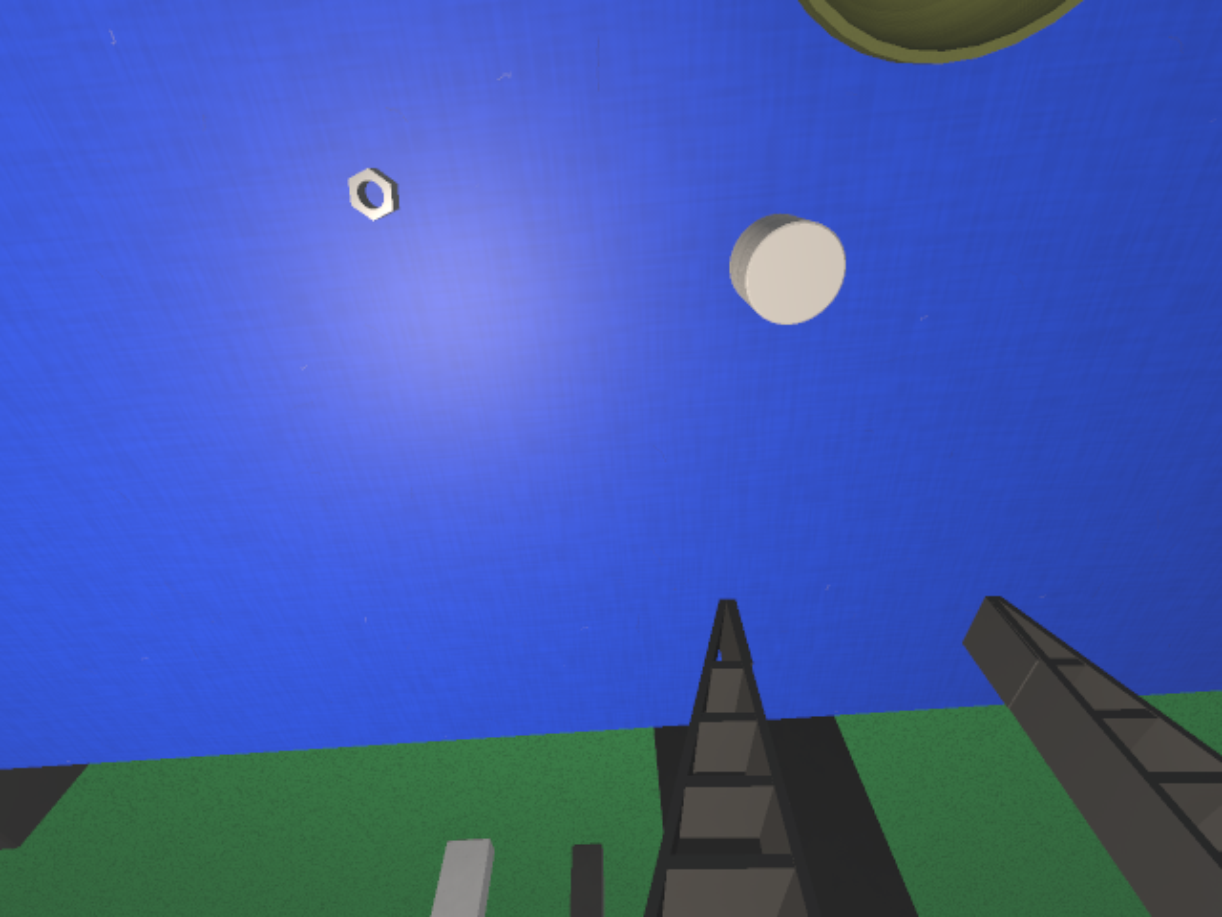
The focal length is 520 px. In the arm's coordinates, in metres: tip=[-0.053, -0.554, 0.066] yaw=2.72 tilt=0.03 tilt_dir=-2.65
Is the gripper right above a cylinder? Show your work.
Cylinder: at (787, 268)
Spot straight below the gripper: (725, 388)
Gap right in the image ≈ 0.012 m
Gap up in the image ≈ 0.062 m
Image right, in the arm's axes = (cos(yaw), sin(yaw)) = (cos(2.72), sin(2.72)) = (-0.912, 0.409)
Image up, in the arm's axes = (-sin(yaw), cos(yaw)) = (-0.409, -0.912)
Move = gap right × image right + gap up × image up = 0.012 × (-0.912, 0.409) + 0.062 × (-0.409, -0.912) = (-0.036, -0.052) m
Target = tip + move = (-0.053, -0.554) + (-0.036, -0.052) = (-0.089, -0.606) m
Distance to move = √((-0.036)² + (-0.052)²) = 0.063 m
Lined up (within 0.02 m)? 0.063 ≥ 0.02, so no
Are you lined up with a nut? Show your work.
Nut: at (361, 199)
Spot straight below the gripper: (725, 388)
Gap right in the image ≈ -0.154 m
Gap up in the image ≈ 0.085 m
Image right, in the arm's axes = (cos(yaw), sin(yaw)) = (cos(2.72), sin(2.72)) = (-0.912, 0.409)
Image up, in the arm's axes = (-sin(yaw), cos(yaw)) = (-0.409, -0.912)
Move = gap right × image right + gap up × image up = -0.154 × (-0.912, 0.409) + 0.085 × (-0.409, -0.912) = (0.106, -0.141) m
Target = tip + move = (-0.053, -0.554) + (0.106, -0.141) = (0.053, -0.695) m
Distance to move = √(0.106² + (-0.141)²) = 0.176 m
Lined up (within 0.02 m)? 0.176 ≥ 0.02, so no
